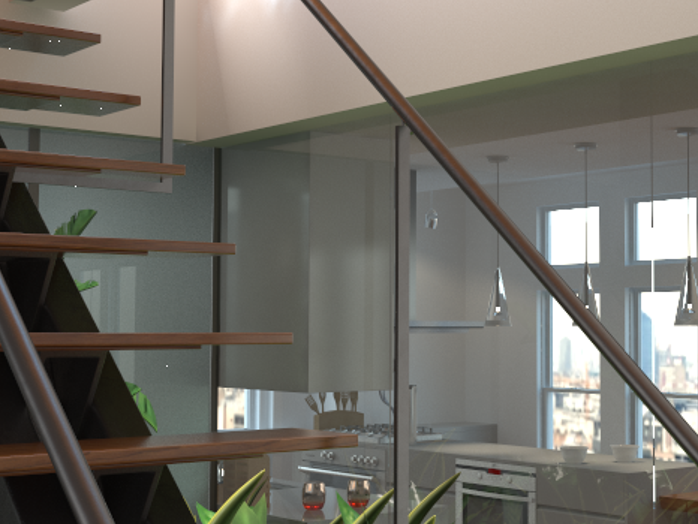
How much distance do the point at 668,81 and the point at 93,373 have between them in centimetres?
198

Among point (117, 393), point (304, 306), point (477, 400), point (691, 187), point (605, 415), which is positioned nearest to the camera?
point (117, 393)

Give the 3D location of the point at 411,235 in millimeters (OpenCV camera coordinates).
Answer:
(210, -88, 4471)

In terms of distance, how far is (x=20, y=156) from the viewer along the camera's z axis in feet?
8.23

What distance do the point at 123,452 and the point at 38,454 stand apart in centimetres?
12

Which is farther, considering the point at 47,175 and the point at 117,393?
the point at 47,175

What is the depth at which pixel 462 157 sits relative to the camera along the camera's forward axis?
4.26 metres

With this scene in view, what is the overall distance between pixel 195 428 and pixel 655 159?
8.38 feet

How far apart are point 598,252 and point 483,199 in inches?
73.7

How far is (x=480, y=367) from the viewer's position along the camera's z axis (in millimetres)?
4157

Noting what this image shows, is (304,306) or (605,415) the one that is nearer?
(605,415)

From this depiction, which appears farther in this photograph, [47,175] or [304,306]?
[304,306]

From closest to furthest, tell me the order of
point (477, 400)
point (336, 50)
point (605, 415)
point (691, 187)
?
point (691, 187)
point (605, 415)
point (477, 400)
point (336, 50)

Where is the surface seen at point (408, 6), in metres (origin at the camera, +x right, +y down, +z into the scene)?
(0.19, -0.82, 4.28)

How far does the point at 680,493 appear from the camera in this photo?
3470mm

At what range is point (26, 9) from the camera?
5.03 m

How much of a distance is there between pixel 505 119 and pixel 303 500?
67.1 inches

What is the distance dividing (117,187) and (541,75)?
1587 mm

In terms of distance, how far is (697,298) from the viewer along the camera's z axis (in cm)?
344

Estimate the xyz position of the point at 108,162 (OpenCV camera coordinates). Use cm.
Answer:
(-45, -19, 260)

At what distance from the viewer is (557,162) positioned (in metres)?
3.90

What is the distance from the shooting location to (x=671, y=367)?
3510 millimetres

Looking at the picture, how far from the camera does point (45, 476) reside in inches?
80.9
